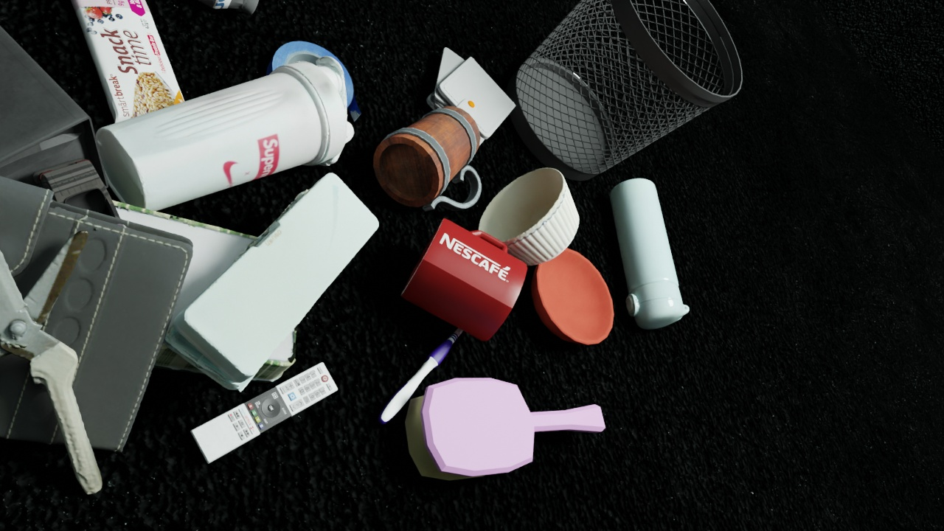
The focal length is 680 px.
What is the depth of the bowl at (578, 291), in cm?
80.3
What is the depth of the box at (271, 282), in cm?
53.3
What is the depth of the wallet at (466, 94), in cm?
84.6
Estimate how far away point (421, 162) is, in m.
0.701
